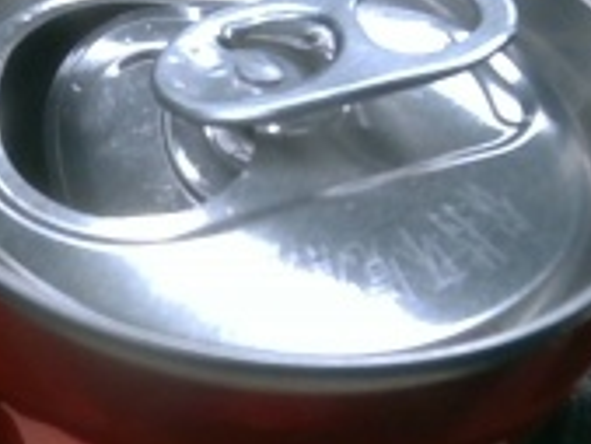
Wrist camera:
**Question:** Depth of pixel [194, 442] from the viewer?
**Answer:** Around 5.6 centimetres.

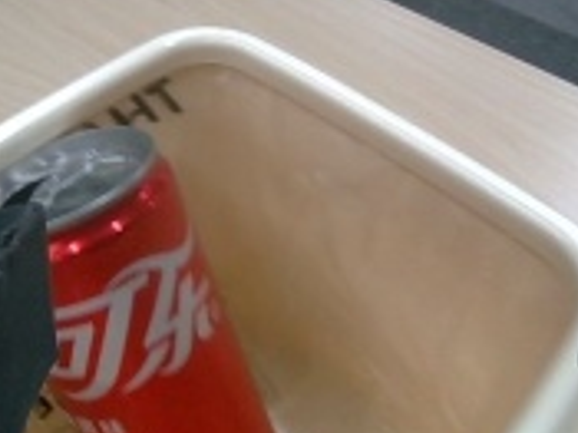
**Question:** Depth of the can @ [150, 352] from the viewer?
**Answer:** Around 18.7 centimetres.

